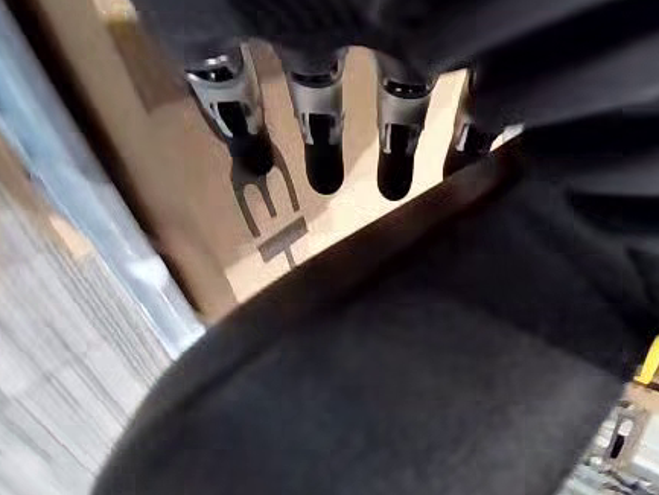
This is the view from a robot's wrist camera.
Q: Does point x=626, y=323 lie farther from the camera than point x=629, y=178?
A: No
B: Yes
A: B: Yes
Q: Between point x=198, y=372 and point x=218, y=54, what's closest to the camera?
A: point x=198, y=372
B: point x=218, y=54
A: A: point x=198, y=372
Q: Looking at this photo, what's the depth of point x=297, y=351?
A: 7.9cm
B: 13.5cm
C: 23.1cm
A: A: 7.9cm
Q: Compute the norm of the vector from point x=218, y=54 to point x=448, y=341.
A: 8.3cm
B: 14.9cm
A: A: 8.3cm
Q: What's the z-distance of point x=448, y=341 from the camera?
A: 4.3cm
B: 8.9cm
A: B: 8.9cm
